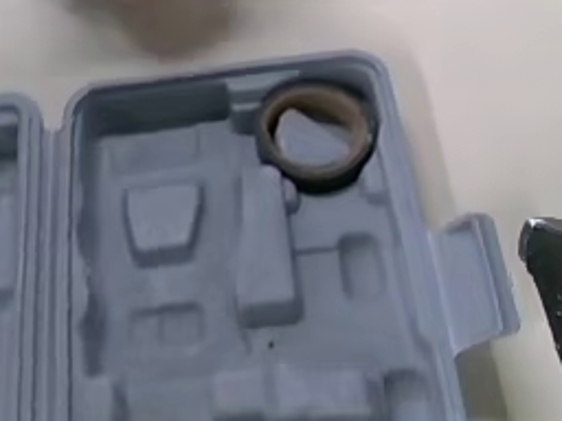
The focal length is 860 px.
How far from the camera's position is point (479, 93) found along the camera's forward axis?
13.28 inches

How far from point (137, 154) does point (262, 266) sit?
0.070 metres

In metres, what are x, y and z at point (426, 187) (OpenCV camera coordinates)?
(0.051, -0.009, 0.319)

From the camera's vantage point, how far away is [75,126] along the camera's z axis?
31.7cm

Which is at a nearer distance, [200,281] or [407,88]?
[200,281]

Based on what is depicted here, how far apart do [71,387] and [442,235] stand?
0.416 feet

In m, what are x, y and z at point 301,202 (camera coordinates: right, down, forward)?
(0.006, -0.003, 0.307)

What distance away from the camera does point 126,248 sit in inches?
11.87

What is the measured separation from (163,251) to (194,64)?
0.090m

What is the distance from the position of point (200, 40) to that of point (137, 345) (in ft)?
0.448

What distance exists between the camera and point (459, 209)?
314 millimetres

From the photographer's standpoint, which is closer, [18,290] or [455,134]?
[18,290]

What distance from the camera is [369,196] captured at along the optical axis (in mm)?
304

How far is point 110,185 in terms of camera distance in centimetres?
31.4

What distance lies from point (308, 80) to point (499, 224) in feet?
0.280

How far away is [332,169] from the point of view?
306 millimetres

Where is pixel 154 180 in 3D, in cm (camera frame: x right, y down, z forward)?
(-4.7, -1.1, 31.4)

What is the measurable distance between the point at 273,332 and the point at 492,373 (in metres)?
0.070

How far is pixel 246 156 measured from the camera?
321mm

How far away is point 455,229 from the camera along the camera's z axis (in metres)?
0.278
